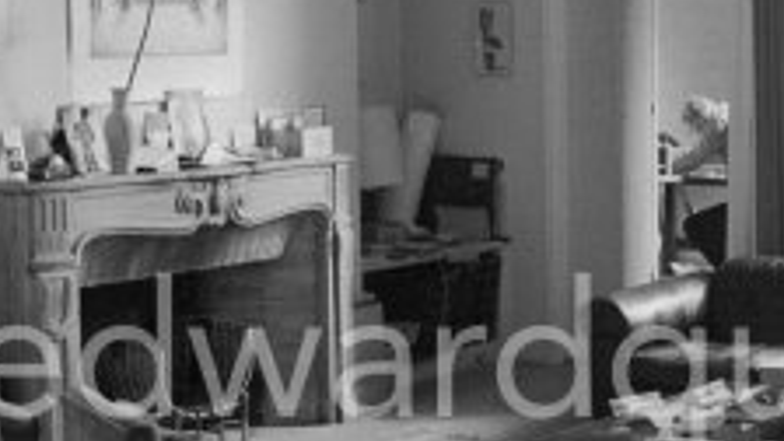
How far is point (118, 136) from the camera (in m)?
7.059
